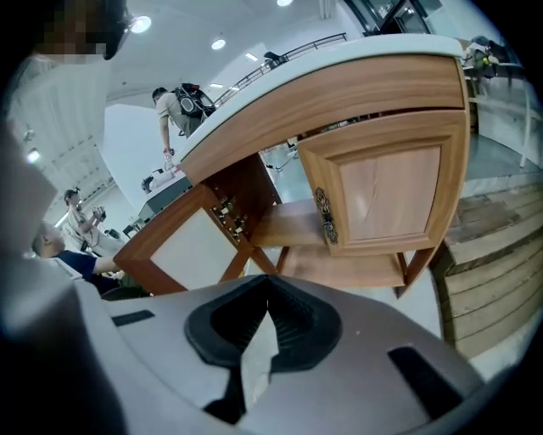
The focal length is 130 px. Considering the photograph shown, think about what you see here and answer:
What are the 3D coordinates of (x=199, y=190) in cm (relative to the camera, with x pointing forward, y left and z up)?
(30.1, 18.2, 6.1)

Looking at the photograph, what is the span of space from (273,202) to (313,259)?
0.35 meters

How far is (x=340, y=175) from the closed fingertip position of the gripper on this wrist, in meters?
0.18

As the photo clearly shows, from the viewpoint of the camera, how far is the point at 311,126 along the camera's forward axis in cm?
14.8

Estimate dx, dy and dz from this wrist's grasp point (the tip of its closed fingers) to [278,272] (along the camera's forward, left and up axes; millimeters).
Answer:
(513, -46, -241)

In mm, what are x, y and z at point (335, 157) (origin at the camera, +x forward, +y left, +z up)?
(165, -93, 82)

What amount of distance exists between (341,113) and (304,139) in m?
0.06

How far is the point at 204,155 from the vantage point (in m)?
0.24

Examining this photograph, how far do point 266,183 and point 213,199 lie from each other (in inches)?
13.54

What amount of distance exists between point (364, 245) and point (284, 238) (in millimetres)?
223

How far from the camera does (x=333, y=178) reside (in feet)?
0.61

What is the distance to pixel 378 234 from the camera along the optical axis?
8.80 inches

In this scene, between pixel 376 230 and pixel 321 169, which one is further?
pixel 376 230

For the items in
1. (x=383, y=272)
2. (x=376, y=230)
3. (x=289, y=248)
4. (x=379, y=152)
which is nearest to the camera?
(x=379, y=152)

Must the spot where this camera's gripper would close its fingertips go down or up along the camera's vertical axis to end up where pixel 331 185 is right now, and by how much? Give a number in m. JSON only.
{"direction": "up", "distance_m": 0.100}

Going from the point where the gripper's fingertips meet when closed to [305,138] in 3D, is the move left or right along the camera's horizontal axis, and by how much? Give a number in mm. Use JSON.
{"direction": "right", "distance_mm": 56}

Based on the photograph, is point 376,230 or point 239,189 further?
point 239,189

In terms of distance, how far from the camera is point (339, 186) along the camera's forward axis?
19.2 centimetres

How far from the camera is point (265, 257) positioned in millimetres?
549

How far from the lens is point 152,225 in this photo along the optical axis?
0.20 metres

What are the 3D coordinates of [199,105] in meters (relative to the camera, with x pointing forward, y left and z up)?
(0.851, 0.634, 0.967)

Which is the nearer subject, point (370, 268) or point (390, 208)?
point (390, 208)

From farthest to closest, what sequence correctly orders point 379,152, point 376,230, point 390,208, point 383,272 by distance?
point 383,272, point 376,230, point 390,208, point 379,152

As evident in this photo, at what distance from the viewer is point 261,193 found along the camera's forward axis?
57.2 cm

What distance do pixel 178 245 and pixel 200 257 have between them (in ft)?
0.21

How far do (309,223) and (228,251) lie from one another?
0.862 feet

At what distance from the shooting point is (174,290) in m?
0.21
